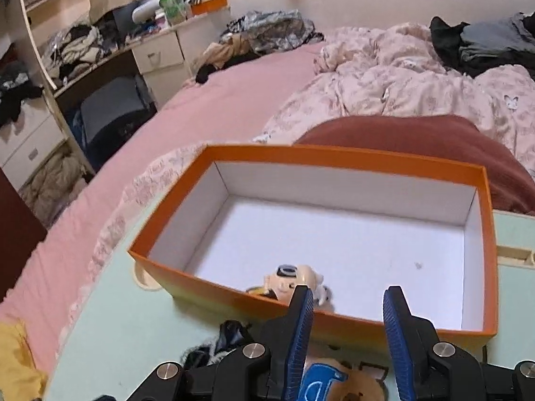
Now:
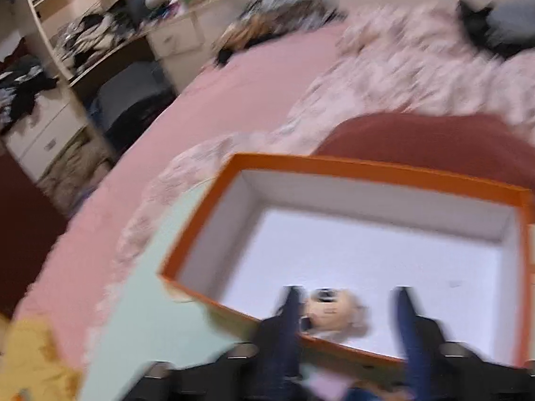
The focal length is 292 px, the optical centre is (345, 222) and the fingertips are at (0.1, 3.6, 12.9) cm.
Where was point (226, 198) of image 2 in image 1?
[197, 187]
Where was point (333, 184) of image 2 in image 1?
[301, 172]
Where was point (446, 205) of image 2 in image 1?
[410, 189]
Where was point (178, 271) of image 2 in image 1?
[149, 250]
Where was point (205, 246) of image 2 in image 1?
[176, 230]
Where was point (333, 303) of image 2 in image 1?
[296, 277]
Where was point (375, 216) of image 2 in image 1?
[341, 204]
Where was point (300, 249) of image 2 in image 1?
[267, 237]
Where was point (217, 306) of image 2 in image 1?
[185, 281]
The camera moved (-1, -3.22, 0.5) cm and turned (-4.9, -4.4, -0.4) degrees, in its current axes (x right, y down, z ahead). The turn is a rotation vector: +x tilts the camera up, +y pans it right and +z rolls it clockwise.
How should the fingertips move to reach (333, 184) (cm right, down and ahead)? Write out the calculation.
Same point in image 1: (301, 172)
Lens distortion: small
Without the rotation = (301, 172) rotated by (4.9, 4.4, 0.4) degrees = (324, 146)
Parallax in y = 146 - 184 = -38 px
Pixels from centre = 146 - 222 = -76 px
Depth = (focal length * move down - pixels from centre * move ahead) / parallax = (292 * (-3.22) - (-76) * 0.5) / (-38) = (-940.24 - (-38)) / (-38) = -902.24 / (-38) = 23.7 cm
Right of the camera = (x - centre x) * depth / focal length = (333 - 345) * 23.7 / 292 = -1.0 cm
Down from the camera = (y - centre y) * depth / focal length = (184 - 222) * 23.7 / 292 = -3.1 cm
Offset = (right, down, depth) - fingertips = (-1.0, -3.1, 23.7) - (0.1, 3.6, 12.9) = (-1.1, -6.7, 10.8) cm
If I closed now, would that point be between the fingertips? no
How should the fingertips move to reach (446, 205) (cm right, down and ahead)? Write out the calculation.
Same point in image 1: (410, 189)
Lens distortion: small
Without the rotation = (410, 189) rotated by (4.9, 4.4, 0.4) degrees = (435, 163)
Parallax in y = 163 - 205 = -42 px
Pixels from centre = 163 - 222 = -59 px
Depth = (focal length * move down - pixels from centre * move ahead) / parallax = (292 * (-3.22) - (-59) * 0.5) / (-42) = (-940.24 - (-29.5)) / (-42) = -910.74 / (-42) = 21.7 cm
Right of the camera ~ 7.9 cm
Down from the camera ~ -1.3 cm
Offset = (right, down, depth) - fingertips = (7.9, -1.3, 21.7) - (0.1, 3.6, 12.9) = (7.8, -4.9, 8.8) cm
If I closed now, would that point be between the fingertips? no
